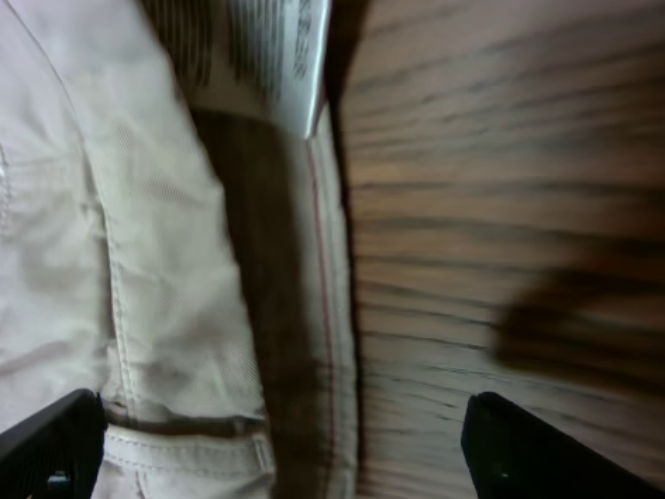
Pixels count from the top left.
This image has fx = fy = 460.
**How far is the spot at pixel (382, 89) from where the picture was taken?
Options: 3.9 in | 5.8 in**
3.9 in

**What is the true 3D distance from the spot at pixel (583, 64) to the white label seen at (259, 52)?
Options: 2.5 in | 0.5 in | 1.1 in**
2.5 in

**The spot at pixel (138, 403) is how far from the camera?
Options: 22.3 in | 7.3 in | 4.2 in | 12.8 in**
4.2 in

